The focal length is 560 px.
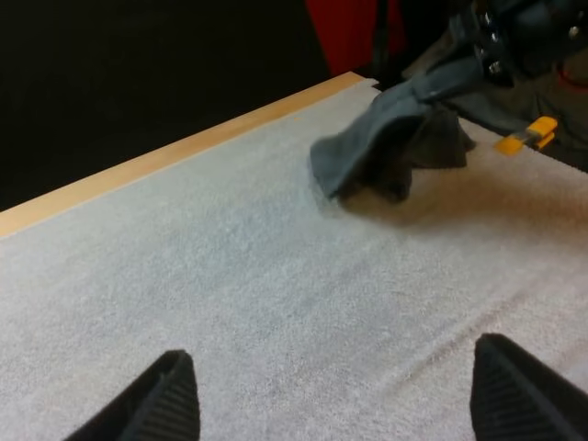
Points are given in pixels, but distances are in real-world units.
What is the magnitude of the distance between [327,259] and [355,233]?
0.051 metres

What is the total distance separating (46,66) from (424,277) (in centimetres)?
52.0

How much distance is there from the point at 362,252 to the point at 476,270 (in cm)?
11.6

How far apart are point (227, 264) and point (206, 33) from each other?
1.298 feet

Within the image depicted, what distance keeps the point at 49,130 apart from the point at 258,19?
34.5cm

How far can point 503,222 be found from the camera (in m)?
0.625

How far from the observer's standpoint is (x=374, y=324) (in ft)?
1.691

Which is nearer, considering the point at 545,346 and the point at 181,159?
the point at 545,346

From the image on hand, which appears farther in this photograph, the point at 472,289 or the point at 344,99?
the point at 344,99

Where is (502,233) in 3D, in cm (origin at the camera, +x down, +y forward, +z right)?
(0.3, 61.2, 21.1)

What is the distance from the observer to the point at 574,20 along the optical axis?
16.24 inches

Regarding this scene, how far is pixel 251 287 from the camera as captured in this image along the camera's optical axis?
553 millimetres

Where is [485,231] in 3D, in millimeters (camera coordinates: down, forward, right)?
(1, 615, 194)

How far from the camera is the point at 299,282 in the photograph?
557 mm

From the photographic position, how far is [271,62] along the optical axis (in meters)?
0.898

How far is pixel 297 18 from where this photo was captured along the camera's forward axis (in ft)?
2.936

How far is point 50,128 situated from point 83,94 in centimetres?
6.1

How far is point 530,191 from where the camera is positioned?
0.669 m

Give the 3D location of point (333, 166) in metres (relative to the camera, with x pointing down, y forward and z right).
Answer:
(-0.078, 0.681, 0.030)

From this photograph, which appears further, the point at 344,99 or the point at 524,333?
the point at 344,99

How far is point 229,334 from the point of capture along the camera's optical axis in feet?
1.668
